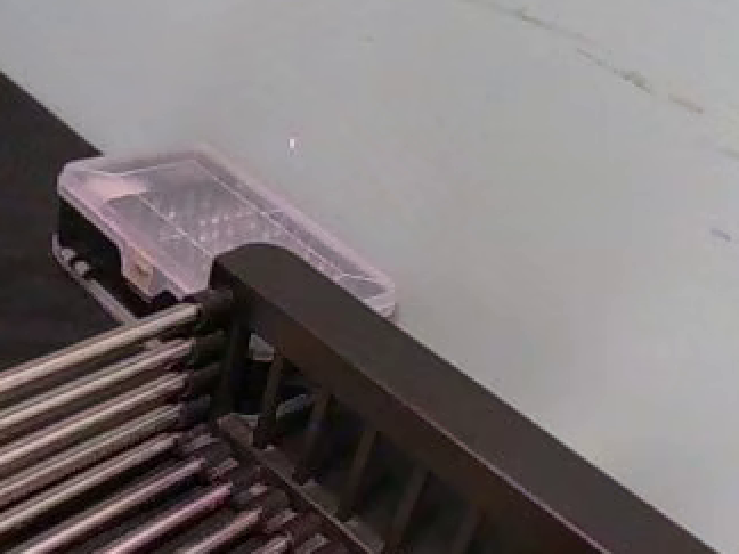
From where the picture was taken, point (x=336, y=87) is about 43.1 centimeters away.
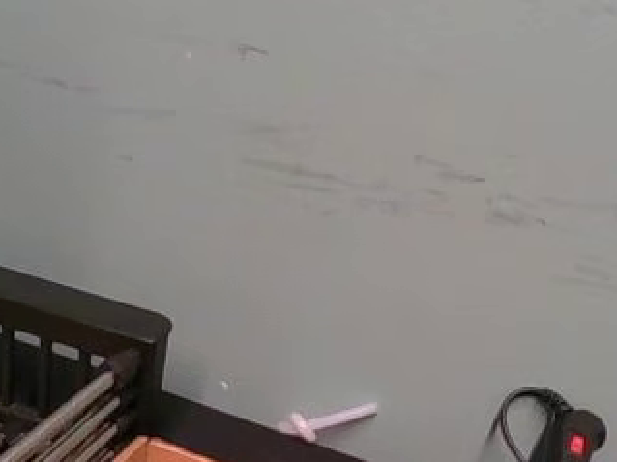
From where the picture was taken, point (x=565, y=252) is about 39.8 centimeters away.
